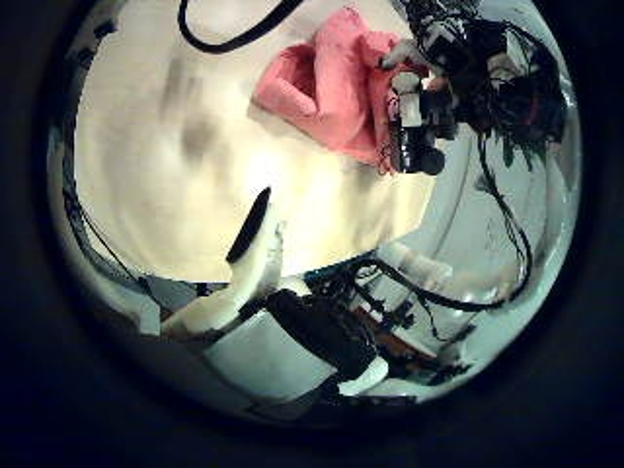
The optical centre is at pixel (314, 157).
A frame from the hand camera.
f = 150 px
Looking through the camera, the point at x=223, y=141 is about 15.7cm away.
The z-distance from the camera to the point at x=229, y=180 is 16.9cm.
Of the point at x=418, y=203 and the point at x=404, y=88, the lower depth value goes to the point at x=404, y=88.
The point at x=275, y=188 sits 20.5cm from the camera.
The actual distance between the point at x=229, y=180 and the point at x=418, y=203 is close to 74.0cm.
